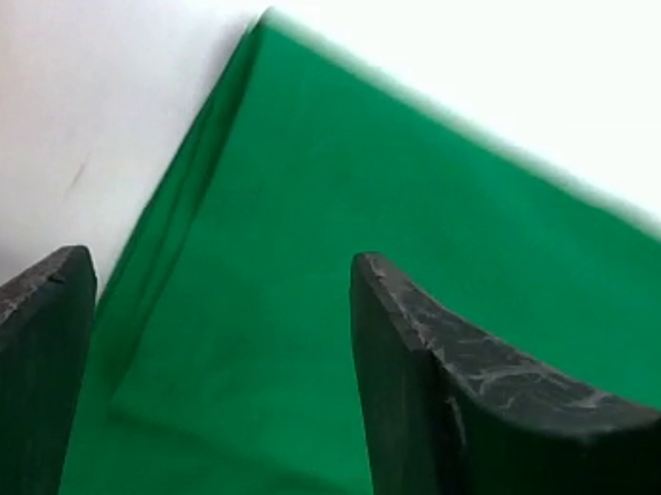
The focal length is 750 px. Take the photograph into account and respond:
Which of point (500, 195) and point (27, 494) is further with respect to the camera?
point (500, 195)

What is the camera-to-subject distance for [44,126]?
216mm

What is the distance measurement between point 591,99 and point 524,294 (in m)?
0.08

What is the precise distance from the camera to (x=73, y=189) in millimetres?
217

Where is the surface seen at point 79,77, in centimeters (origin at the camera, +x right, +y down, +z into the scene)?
(-7.8, -5.3, 22.1)

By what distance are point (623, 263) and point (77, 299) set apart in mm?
197

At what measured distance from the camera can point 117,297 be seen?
0.22 meters

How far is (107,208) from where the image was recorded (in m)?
0.22

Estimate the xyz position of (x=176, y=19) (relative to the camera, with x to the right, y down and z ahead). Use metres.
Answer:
(-0.049, -0.073, 0.232)

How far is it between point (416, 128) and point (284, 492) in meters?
0.12

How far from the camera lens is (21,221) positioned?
212mm

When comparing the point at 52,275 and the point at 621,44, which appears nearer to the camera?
the point at 52,275

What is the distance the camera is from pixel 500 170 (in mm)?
259

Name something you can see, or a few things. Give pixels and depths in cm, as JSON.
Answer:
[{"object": "green cloth", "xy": [507, 292], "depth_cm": 25.3}]

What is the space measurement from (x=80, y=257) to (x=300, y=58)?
12.8 centimetres

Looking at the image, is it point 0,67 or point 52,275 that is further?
point 0,67

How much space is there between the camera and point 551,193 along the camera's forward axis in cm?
26.4

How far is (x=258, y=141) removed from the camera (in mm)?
235
